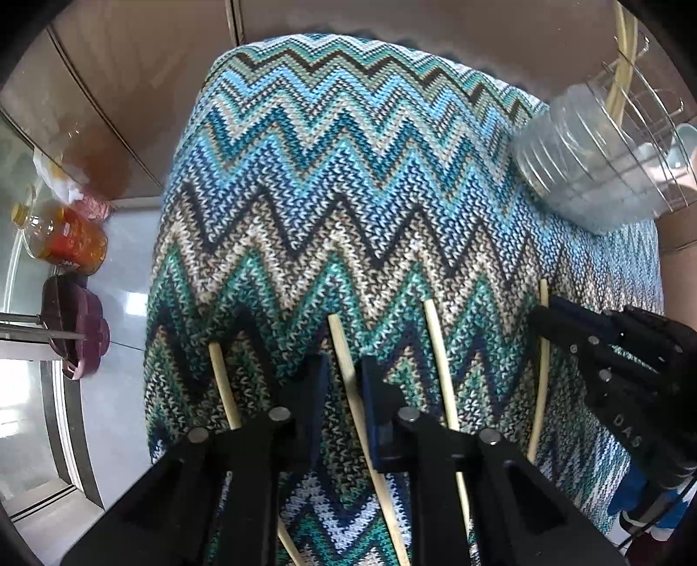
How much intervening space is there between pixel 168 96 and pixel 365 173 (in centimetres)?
33.0

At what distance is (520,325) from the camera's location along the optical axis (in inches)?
5.37

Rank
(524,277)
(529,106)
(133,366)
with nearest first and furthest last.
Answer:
(524,277) → (529,106) → (133,366)

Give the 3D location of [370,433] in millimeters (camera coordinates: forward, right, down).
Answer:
(78, 8, 46)

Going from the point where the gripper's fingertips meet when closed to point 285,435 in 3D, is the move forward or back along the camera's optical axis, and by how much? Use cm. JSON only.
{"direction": "back", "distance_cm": 5.7}

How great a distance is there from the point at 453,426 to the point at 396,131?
6.95 inches

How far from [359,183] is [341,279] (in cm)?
5.4

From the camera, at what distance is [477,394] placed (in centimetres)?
12.7

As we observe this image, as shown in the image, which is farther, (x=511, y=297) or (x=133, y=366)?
(x=133, y=366)

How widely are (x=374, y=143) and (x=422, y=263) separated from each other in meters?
0.079

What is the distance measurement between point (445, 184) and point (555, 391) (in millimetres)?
159

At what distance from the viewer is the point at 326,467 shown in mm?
112

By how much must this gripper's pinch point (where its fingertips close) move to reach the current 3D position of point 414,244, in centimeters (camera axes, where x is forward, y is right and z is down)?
(0.4, 3.6, -6.0)

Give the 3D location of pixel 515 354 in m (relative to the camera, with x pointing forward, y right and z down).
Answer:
(0.133, 0.102, 0.037)

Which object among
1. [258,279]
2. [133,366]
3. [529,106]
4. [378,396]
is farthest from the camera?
[133,366]

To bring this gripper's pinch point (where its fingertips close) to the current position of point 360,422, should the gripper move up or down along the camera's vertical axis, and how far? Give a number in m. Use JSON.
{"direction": "down", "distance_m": 0.027}

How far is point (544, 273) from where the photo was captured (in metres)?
0.145

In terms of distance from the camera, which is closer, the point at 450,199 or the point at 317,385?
the point at 317,385

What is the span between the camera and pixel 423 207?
13.9 cm

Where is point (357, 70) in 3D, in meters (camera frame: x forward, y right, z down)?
(0.154, 0.010, -0.172)

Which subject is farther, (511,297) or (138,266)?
(138,266)

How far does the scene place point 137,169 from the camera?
380 millimetres

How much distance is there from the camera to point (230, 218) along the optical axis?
117 mm

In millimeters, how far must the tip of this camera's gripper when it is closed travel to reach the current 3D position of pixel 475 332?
72

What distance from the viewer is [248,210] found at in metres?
0.122

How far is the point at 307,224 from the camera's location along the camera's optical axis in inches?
5.05

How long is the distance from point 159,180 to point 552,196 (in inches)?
25.41
